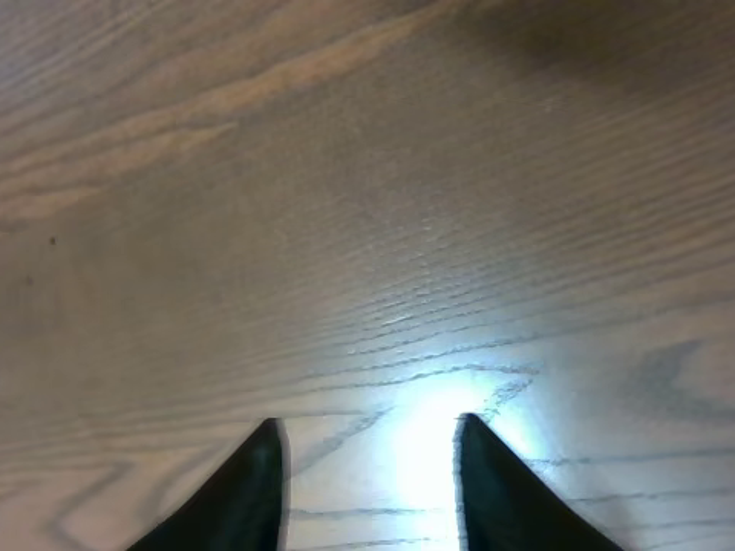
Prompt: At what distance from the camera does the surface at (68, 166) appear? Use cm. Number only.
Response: 32.1

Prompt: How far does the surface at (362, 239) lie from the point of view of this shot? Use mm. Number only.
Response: 271

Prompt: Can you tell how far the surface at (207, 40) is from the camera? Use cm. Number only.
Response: 27.9

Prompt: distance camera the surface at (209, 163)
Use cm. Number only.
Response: 29.1

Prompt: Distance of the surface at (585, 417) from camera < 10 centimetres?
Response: No.

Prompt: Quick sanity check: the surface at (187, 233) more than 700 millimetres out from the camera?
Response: No.

